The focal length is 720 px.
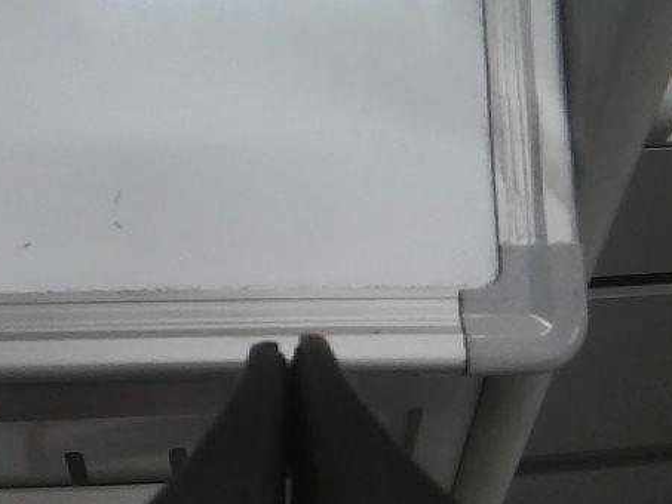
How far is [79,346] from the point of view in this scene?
0.573 feet

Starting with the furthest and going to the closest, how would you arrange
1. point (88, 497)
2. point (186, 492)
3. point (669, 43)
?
point (88, 497), point (669, 43), point (186, 492)

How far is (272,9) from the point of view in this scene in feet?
0.634

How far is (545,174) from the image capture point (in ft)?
0.630

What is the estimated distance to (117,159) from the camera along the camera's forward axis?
18.4 cm

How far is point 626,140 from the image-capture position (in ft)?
0.622

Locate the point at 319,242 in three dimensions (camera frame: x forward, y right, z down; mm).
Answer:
(186, -4, -2)

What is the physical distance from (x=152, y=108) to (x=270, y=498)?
13.6cm

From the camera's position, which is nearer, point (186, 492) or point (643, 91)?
point (186, 492)

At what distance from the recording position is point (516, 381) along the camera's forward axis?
0.763ft

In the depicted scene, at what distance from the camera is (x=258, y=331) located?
0.179 m

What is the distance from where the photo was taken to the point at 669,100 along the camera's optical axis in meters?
0.193

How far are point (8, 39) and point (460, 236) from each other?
12.9 cm

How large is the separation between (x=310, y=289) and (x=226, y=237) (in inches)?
1.00

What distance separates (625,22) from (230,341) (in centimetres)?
12.1

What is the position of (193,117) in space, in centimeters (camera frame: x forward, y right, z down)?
(18.8, -3.8, -3.5)

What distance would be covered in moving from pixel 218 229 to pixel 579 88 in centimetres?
10.1

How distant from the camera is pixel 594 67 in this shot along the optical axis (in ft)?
0.613

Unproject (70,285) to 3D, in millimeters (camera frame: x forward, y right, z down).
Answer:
(178, -66, 8)

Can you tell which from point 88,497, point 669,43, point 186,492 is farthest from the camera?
point 88,497

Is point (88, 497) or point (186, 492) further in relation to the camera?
point (88, 497)

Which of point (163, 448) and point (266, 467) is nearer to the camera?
point (266, 467)
